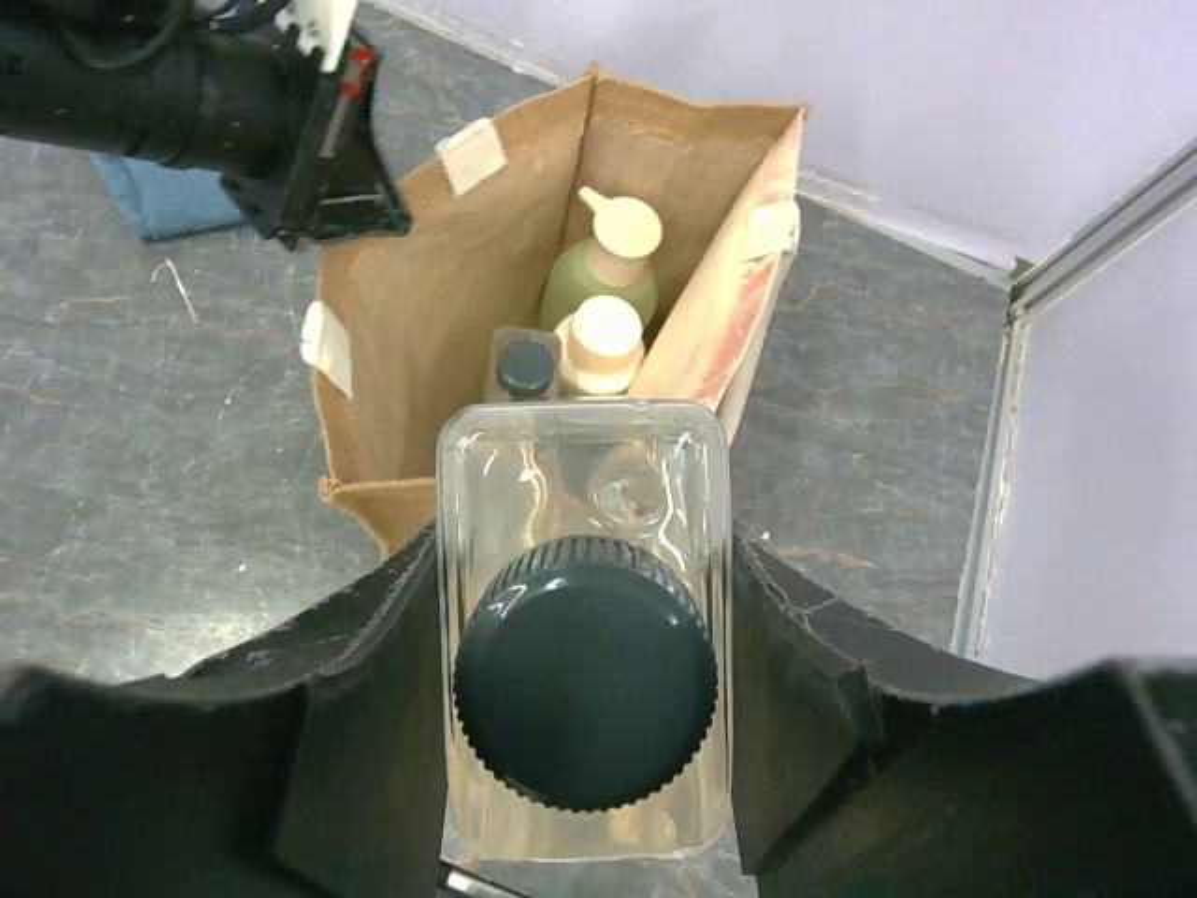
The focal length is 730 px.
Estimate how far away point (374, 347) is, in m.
0.422
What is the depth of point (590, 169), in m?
0.515
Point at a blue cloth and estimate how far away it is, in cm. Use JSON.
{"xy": [163, 204], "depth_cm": 61.0}
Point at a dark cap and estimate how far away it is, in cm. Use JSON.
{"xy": [584, 672], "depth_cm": 10.0}
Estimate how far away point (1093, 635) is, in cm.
53.7
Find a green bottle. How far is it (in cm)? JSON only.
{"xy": [605, 262], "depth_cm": 51.1}
